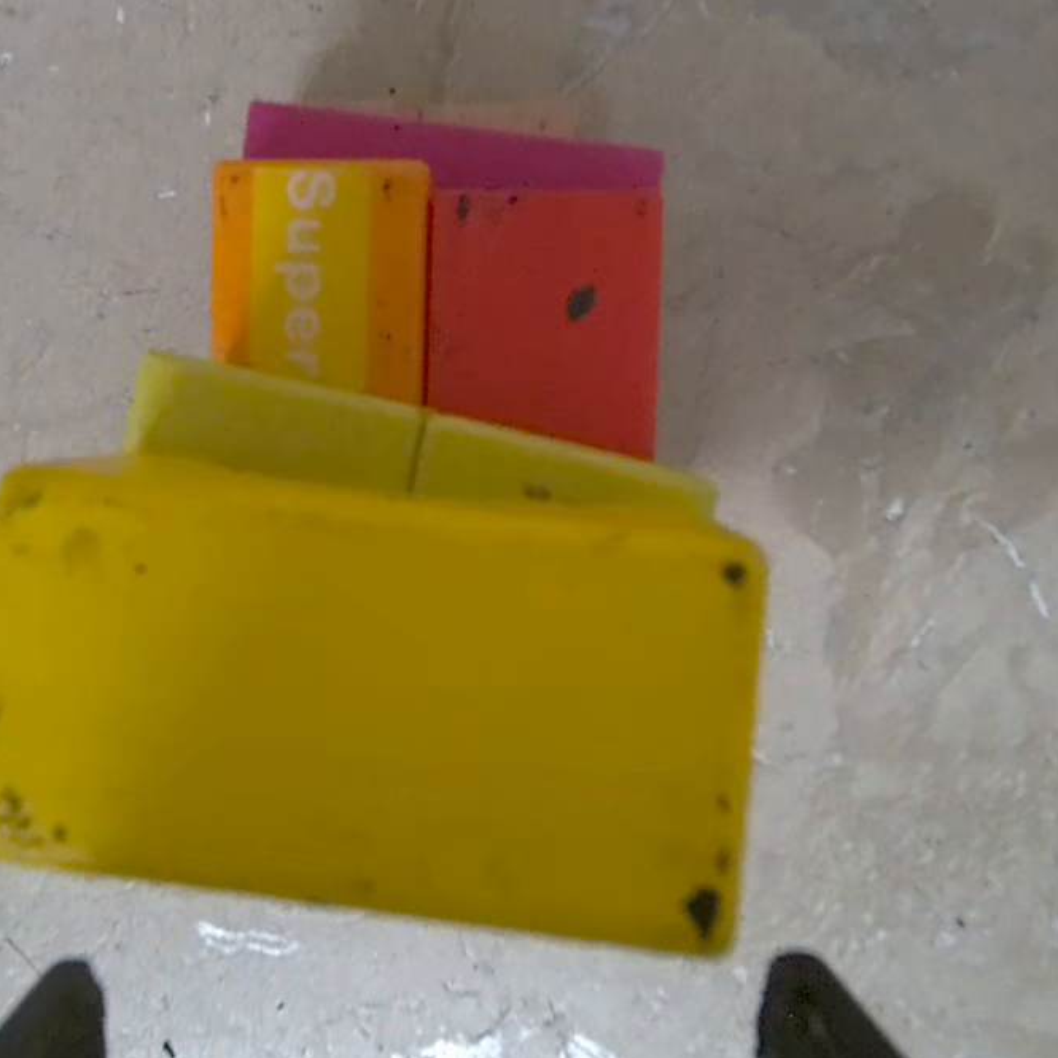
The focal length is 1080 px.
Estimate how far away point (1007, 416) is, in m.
0.17
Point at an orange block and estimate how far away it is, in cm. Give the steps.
Location: (317, 223)
Edges: (213, 278), (425, 282)
Span in pixels = √((425 - 213)² + (282 - 278)²) = 212 px
Actual span ≈ 2.8 cm
Depth = focal length × actual span / span in pixels = 1080 × 2.8 / 212 = 14.3 cm
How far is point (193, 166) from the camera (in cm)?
18.7
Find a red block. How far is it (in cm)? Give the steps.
Location: (540, 263)
Edges: (426, 318), (658, 325)
Span in pixels = √((658 - 426)² + (325 - 318)²) = 232 px
Actual span ≈ 2.9 cm
Depth = focal length × actual span / span in pixels = 1080 × 2.9 / 232 = 13.5 cm
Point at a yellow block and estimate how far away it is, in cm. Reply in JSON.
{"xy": [317, 692], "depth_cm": 8.0}
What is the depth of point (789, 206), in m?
0.18
